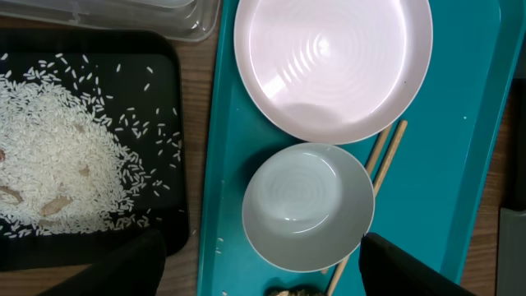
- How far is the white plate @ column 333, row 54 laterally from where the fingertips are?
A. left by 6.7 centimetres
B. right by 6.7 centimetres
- B
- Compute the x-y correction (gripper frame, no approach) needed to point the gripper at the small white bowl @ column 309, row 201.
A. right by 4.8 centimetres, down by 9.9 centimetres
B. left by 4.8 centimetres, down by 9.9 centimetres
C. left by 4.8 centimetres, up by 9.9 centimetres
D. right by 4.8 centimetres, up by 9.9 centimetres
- A
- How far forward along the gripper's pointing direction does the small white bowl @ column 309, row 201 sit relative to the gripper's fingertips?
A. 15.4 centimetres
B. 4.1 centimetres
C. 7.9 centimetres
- A
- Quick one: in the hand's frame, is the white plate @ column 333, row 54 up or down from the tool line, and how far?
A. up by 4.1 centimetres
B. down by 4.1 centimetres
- A
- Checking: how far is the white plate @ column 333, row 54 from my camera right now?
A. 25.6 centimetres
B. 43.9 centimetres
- A
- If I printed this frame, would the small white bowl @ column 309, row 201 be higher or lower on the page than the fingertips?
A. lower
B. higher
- B
